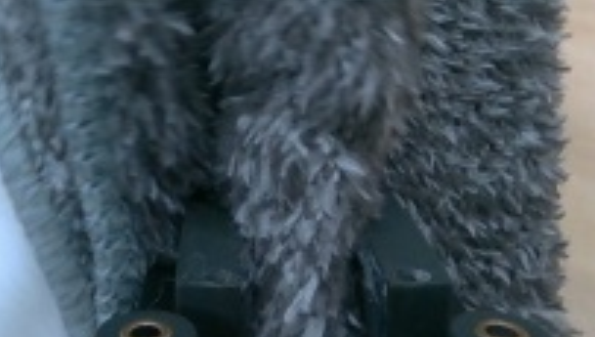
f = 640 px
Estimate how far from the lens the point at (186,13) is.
85mm
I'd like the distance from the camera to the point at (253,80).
86mm
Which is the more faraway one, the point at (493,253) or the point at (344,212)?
The point at (493,253)
